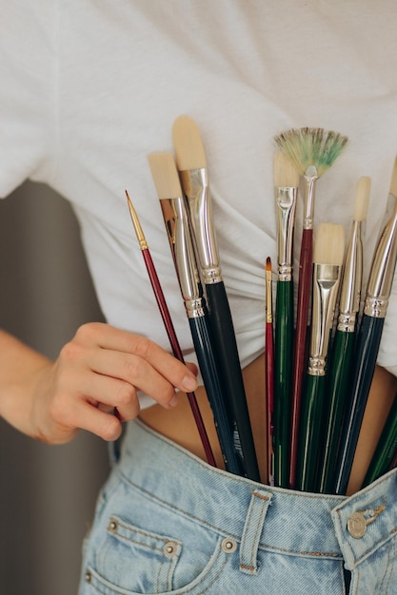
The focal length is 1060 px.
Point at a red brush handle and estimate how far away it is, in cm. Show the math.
Pixel: (301, 341)
Edge pixels: (291, 486), (308, 229)
Span in the image = √((308 - 291)² + (486 - 229)²) = 258 px
Real span ≈ 18.9 cm
Distance = focal length · real span / span in the image = 1060 · 18.9 / 258 = 77.7 cm
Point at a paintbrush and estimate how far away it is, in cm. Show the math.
Pixel: (212, 278)
Edge pixels: (181, 116), (252, 478)
Span in the image = √((252 - 181)² + (478 - 116)²) = 369 px
Real span ≈ 27.3 cm
Distance = focal length · real span / span in the image = 1060 · 27.3 / 369 = 78.4 cm
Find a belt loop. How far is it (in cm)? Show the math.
Pixel: (253, 530)
Edge pixels: (246, 573), (261, 489)
Span in the image = √((261 - 246)² + (573 - 489)²) = 85 px
Real span ≈ 6.3 cm
Distance = focal length · real span / span in the image = 1060 · 6.3 / 85 = 78.6 cm
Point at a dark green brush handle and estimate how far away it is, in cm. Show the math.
Pixel: (282, 382)
Edge pixels: (282, 487), (284, 281)
Span in the image = √((284 - 282)² + (487 - 281)²) = 206 px
Real span ≈ 15.3 cm
Distance = focal length · real span / span in the image = 1060 · 15.3 / 206 = 78.7 cm
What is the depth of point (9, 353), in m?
0.940
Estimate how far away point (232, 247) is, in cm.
82.2
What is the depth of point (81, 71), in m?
0.796
